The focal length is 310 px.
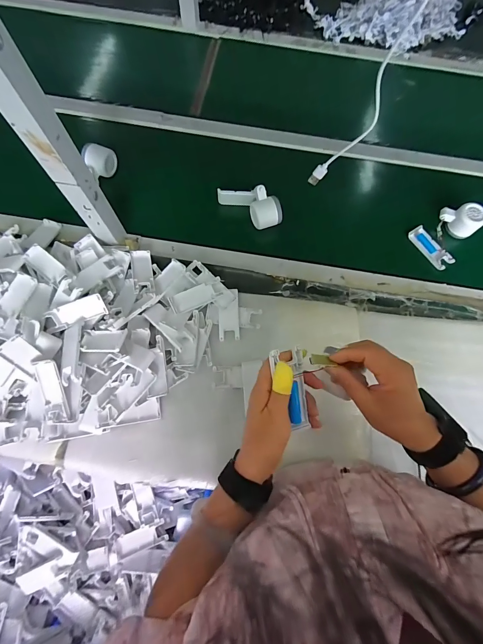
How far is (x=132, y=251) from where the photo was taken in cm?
62.8

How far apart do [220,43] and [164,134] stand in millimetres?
320

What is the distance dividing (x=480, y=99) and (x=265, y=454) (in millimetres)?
2094

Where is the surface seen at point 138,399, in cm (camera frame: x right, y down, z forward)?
(-17.6, 13.2, 53.4)

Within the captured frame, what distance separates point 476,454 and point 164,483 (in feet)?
1.462

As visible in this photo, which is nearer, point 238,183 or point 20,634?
point 20,634

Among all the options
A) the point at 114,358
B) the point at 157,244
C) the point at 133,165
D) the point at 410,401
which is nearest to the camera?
the point at 410,401

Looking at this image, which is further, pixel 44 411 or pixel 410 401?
pixel 44 411

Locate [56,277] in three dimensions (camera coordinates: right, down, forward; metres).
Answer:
(-0.337, -0.082, 0.570)

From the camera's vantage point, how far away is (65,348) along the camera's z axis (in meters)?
0.529

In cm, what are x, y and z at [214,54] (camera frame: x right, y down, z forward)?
(-7.1, -71.9, 83.9)

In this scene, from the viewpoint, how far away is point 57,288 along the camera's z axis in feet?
1.841

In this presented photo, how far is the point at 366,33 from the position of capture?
84.7 cm

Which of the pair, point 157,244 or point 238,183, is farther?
point 238,183

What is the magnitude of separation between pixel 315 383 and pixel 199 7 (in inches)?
42.39

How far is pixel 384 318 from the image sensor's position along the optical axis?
633mm

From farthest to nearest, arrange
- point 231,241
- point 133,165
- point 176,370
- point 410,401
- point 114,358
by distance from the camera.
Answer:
point 231,241
point 133,165
point 176,370
point 114,358
point 410,401

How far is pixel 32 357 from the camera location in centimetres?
49.9

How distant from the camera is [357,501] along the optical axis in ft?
0.979

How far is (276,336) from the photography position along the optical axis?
0.607 m

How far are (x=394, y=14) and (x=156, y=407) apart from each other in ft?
3.771

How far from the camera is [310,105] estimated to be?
0.947m

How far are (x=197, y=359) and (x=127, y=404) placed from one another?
0.139 m
